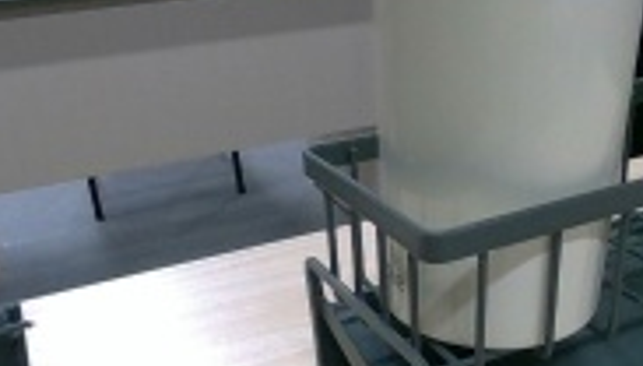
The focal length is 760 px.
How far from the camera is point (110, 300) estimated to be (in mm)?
394

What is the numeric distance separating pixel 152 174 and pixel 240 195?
0.38 m

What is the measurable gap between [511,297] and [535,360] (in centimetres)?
5.6

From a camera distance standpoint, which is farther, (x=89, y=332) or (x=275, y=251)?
(x=275, y=251)

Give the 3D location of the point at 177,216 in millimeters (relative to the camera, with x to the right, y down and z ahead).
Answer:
(-402, 97, 2140)

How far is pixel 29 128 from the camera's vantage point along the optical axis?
144.2 centimetres

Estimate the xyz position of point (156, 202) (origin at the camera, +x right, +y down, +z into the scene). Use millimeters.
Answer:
(-482, 61, 2245)

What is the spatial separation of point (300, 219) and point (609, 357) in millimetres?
1801

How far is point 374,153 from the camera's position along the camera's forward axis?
28.5cm

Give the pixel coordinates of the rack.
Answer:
(634, 286)

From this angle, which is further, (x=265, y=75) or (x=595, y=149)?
(x=265, y=75)

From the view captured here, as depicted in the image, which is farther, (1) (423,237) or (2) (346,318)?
(2) (346,318)

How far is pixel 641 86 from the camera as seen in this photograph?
338 mm

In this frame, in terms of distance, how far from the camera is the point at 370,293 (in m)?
0.29

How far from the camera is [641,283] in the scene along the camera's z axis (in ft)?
1.02

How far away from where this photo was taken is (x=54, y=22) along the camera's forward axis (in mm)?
1395

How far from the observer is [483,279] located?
0.22 metres

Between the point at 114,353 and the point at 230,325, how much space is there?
0.06 m
